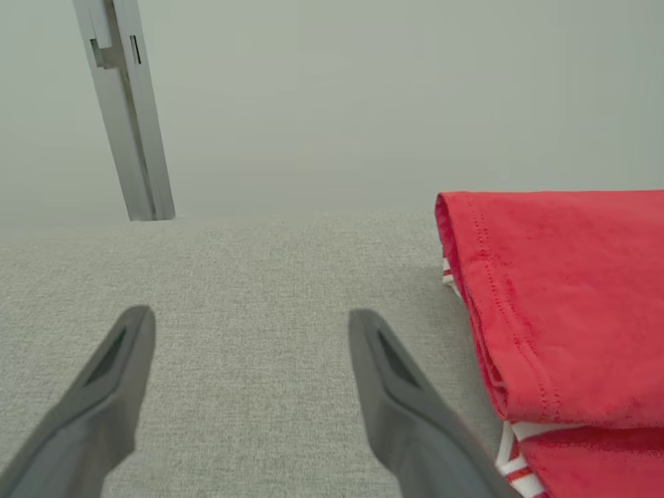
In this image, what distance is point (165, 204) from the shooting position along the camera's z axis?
0.742m

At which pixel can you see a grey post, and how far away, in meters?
(115, 75), 0.647 meters

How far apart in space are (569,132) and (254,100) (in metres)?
0.437

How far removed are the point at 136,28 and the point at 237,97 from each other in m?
0.158

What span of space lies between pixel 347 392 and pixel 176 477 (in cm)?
9.3

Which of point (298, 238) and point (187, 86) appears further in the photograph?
point (187, 86)

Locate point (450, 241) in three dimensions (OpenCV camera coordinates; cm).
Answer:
(6.4, -0.4, 29.0)

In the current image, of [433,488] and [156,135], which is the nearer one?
[433,488]

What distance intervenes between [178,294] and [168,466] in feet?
0.441

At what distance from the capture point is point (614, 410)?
0.199m

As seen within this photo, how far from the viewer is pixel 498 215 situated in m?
0.288

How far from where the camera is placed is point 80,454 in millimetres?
67

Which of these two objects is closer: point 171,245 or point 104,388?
point 104,388

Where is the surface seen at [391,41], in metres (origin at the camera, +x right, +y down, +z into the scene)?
(0.072, -0.266, 0.675)

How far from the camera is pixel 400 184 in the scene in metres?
0.770

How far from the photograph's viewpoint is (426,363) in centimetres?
26.9

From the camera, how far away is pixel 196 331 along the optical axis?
285 millimetres

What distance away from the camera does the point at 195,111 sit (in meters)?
0.682
